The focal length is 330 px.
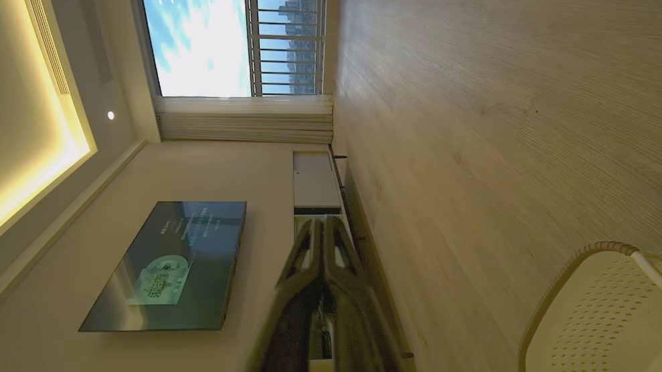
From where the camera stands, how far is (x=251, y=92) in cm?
421.9

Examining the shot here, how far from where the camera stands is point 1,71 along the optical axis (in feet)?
8.11

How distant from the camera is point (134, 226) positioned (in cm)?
255.9

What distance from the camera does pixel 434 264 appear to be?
3.991ft

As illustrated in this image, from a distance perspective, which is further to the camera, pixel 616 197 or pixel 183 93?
pixel 183 93

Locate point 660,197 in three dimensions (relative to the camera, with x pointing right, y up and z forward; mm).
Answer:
(448, -16, 451)

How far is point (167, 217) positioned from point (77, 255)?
64.7cm

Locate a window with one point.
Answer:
(197, 20)

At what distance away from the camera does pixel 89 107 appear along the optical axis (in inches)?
125.45

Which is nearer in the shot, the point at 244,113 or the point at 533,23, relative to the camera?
the point at 533,23

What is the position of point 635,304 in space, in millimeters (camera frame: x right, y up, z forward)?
(401, -157, 441)

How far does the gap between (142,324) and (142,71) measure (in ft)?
9.79

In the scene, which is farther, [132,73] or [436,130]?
[132,73]

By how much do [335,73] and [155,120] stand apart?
7.211 feet

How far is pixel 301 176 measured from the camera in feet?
8.34

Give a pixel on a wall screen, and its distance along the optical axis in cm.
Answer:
[173, 263], 208.4 cm

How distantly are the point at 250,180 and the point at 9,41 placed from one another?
2333mm

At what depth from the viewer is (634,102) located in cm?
48.0

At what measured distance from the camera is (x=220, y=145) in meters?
3.86
